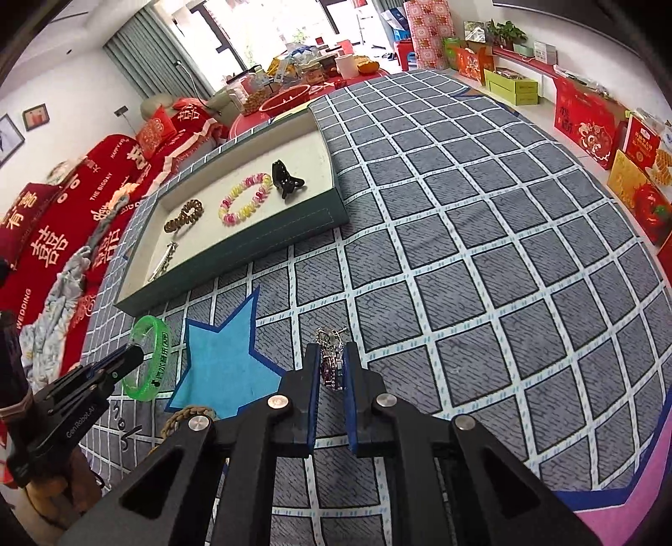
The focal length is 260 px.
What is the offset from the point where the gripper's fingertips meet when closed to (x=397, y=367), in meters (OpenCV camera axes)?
(0.035, 0.006, 0.001)

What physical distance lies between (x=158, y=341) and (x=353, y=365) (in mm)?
151

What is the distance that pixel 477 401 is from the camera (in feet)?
0.344

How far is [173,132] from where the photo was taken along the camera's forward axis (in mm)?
1544

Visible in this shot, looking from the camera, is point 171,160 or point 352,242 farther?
point 171,160

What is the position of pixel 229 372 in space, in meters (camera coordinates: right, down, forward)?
(-0.071, 0.061, 0.168)

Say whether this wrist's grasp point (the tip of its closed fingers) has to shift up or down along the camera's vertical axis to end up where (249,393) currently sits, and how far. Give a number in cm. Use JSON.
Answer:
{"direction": "down", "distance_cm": 3.3}

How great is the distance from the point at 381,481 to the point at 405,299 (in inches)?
4.06

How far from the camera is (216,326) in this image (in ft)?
0.639

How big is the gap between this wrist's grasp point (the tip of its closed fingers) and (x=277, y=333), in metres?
0.054

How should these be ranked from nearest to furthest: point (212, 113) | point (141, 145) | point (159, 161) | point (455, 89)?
point (455, 89) < point (159, 161) < point (141, 145) < point (212, 113)

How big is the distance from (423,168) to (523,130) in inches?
5.36

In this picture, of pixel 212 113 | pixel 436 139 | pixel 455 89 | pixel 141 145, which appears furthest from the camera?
pixel 212 113

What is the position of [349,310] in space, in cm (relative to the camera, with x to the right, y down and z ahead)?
(1.3, 1.4, 15.7)

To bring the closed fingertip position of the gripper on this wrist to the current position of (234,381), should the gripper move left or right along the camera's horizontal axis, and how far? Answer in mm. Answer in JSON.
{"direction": "left", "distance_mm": 67}

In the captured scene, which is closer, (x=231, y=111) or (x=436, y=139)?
(x=436, y=139)

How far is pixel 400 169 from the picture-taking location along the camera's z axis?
205 mm

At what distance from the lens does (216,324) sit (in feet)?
0.641

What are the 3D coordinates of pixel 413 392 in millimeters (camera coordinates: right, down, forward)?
(44, 54, 120)

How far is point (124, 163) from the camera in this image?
1.406 meters

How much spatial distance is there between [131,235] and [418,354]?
58.5 centimetres

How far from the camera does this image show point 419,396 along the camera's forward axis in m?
0.118

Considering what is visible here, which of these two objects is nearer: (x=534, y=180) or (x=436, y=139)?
(x=534, y=180)

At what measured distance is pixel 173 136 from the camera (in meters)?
1.512

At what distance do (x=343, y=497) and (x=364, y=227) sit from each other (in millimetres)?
175

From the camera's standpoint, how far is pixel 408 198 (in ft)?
0.607

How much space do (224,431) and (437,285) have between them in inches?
5.18
